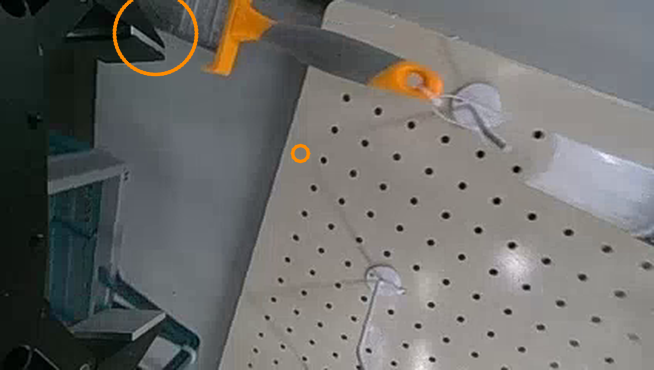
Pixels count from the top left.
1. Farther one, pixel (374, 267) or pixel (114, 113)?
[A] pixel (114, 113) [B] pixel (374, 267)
A
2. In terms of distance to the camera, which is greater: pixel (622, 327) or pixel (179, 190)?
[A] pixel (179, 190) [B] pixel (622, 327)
A
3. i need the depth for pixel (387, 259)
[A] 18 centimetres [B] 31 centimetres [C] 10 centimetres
B
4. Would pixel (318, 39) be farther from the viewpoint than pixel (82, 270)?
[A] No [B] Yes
A
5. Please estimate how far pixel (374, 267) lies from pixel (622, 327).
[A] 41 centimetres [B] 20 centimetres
B
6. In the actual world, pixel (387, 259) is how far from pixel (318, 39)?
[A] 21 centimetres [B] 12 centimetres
A
